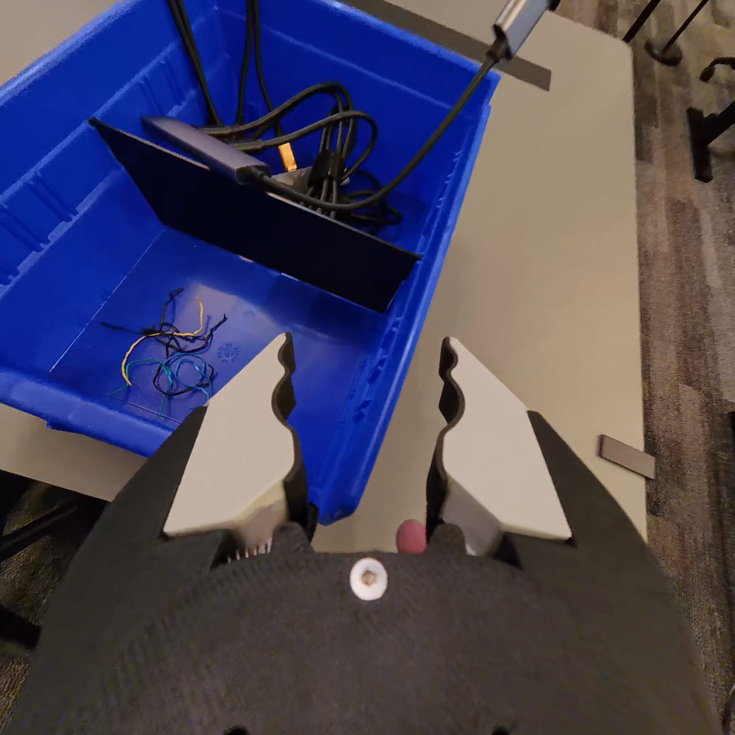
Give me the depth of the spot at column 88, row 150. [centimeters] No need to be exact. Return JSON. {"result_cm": 17}
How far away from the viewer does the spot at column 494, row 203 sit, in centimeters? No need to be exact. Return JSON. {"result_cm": 31}
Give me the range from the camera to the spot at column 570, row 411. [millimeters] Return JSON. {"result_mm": 249}
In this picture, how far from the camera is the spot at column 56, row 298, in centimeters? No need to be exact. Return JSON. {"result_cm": 18}
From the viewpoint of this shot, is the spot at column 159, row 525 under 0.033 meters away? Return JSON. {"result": false}
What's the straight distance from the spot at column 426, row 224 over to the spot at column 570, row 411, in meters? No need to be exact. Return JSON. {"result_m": 0.19}
